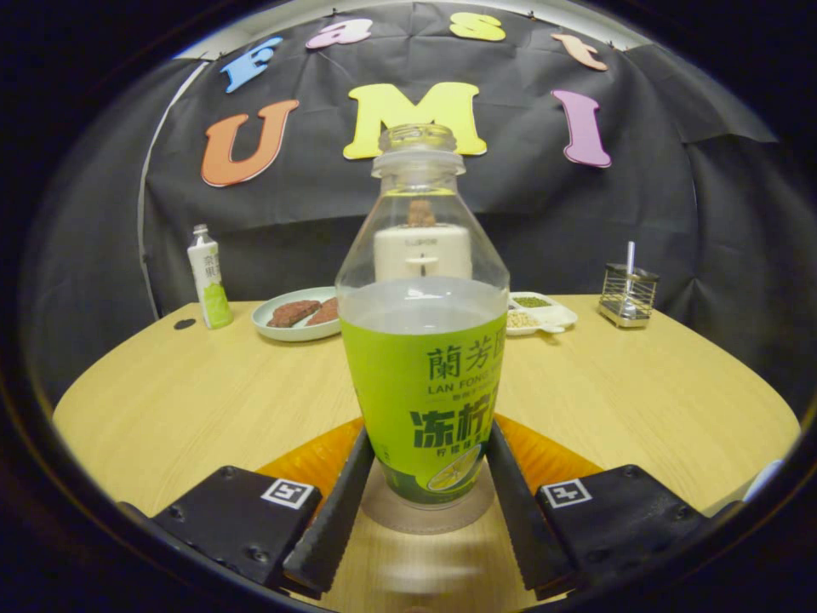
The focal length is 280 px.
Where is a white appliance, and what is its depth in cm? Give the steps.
Location: (421, 247)
Edges: (374, 254), (471, 251)
Span in the image = sqrt((471 - 374)**2 + (254 - 251)**2) = 97 px
Physical span ~ 2.9 cm
Distance = focal length * physical span / span in the image = 280 * 2.9 / 97 = 8.4 cm
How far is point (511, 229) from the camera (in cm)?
59.1
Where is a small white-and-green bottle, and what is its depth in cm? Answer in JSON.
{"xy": [208, 277], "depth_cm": 34.9}
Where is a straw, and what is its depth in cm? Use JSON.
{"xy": [627, 300], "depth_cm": 36.5}
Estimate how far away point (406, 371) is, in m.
0.077
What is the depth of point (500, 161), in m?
0.524
